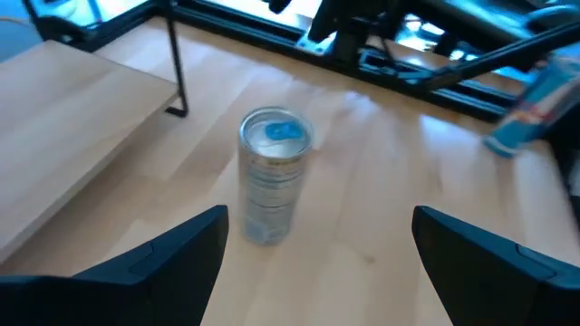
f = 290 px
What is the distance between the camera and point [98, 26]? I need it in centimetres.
Somewhere near 45.6 cm.

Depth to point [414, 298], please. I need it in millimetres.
Estimated at 273 mm.

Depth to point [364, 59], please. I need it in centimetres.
51.0 cm.

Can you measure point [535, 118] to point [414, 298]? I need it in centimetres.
It comes to 28.2 cm.

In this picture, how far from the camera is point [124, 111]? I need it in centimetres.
Roughly 31.7 cm from the viewpoint.

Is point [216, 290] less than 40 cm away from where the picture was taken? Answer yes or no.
Yes.

